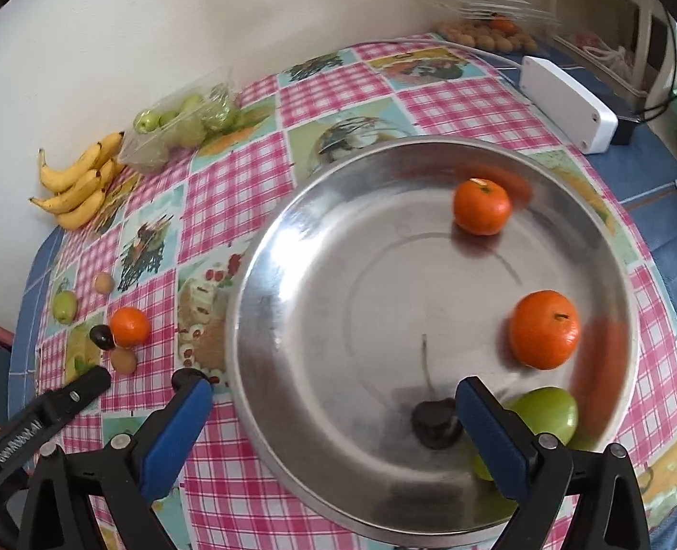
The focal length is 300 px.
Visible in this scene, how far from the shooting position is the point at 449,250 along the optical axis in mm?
172

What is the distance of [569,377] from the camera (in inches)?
4.54

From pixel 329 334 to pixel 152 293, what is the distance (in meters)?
0.18

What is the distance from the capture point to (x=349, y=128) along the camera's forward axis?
248mm

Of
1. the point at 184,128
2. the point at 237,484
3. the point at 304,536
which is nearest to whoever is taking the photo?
the point at 304,536

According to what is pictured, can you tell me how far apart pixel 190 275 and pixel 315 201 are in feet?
0.41

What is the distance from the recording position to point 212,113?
285 mm

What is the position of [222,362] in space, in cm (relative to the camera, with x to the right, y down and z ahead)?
(-7.9, 5.9, 18.2)

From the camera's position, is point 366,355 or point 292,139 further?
point 292,139

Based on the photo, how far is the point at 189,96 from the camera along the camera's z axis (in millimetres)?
344

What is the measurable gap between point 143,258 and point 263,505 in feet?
0.86

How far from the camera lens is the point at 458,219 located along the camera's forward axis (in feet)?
0.54

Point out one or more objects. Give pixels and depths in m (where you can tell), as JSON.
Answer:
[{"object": "tray", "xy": [314, 263], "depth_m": 0.190}, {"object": "white box", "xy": [568, 103]}, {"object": "tangerine", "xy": [482, 206], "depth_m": 0.149}, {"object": "green fruit", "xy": [549, 414], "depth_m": 0.092}, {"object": "dark cherry", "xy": [436, 424], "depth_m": 0.117}, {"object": "dark fruit", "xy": [186, 376]}]

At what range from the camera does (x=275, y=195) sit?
23.6 centimetres

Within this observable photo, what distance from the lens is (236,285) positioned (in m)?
0.16

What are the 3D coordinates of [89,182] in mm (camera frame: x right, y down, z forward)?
(-394, -158, 327)

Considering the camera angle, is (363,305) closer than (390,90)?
Yes

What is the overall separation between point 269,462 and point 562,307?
0.16 metres
